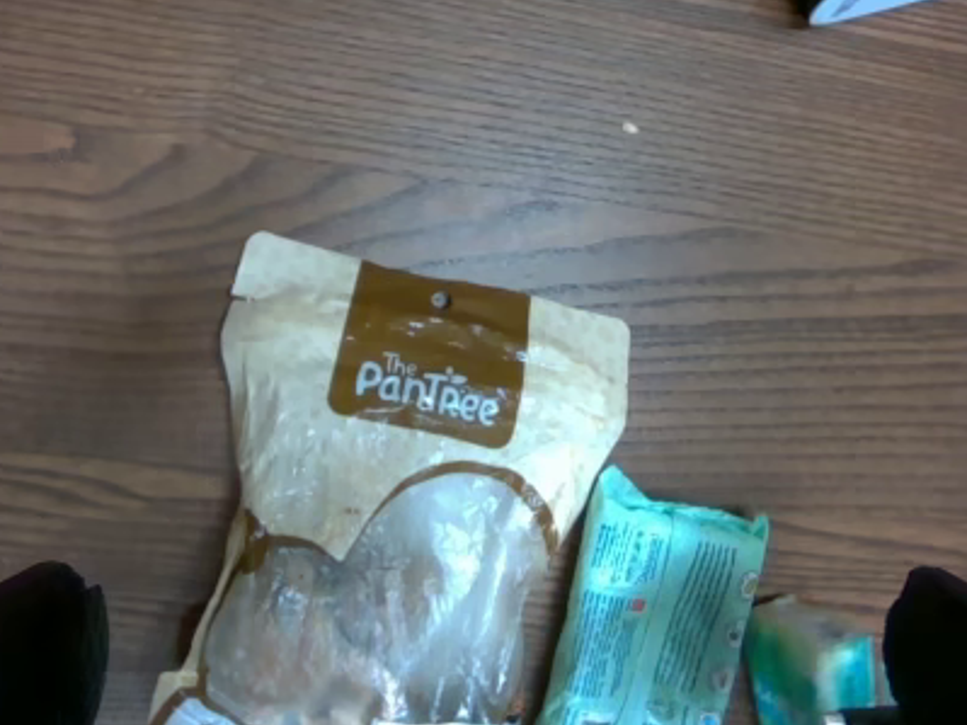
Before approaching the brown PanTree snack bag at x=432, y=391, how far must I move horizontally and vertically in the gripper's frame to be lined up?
Move 1.4 cm to the left and 7.3 cm down.

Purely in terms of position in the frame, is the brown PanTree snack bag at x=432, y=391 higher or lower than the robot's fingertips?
The brown PanTree snack bag at x=432, y=391 is higher in the frame.

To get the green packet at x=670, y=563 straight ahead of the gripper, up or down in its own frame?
In the gripper's frame, the vertical direction toward the green packet at x=670, y=563 is down.

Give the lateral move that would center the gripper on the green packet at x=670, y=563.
Approximately 7.8 cm to the right.

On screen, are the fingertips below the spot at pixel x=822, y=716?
No.

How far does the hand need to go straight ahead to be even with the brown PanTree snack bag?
About 17.8 cm, forward only.

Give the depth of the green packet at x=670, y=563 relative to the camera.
I'd estimate 30.4 cm.

